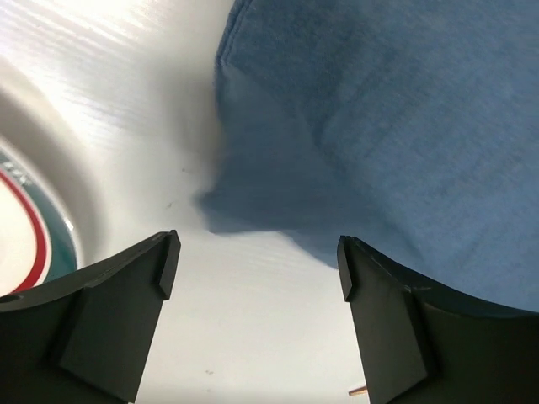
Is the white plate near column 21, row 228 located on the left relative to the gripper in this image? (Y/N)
Y
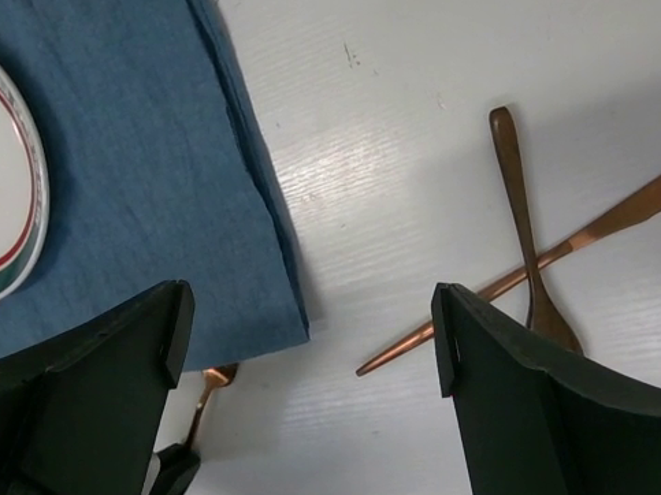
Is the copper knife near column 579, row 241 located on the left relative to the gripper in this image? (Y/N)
N
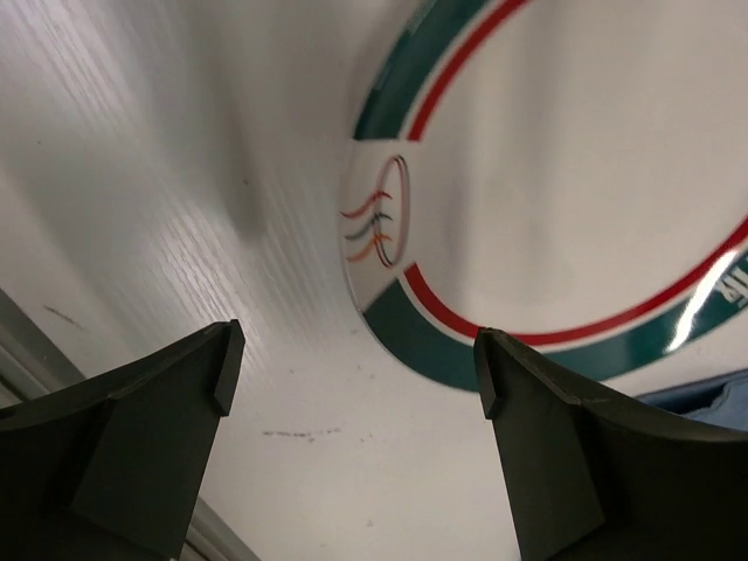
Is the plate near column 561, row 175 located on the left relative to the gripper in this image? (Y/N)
N
